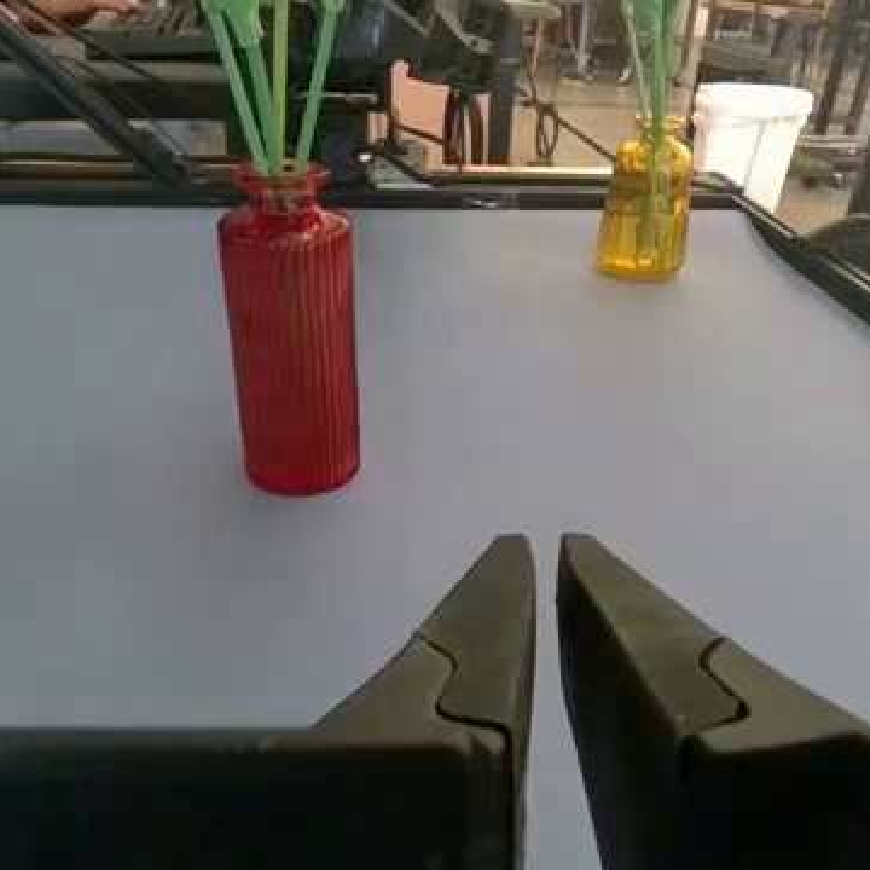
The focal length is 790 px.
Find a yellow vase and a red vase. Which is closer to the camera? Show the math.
Yellow vase: pixel (641, 242), depth ≈ 59.8 cm
Red vase: pixel (286, 240), depth ≈ 28.9 cm
Compare the depths: 28.9 < 59.8
Answer: red vase
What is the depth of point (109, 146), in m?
0.779
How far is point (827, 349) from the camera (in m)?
0.534
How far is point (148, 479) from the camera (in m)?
0.372
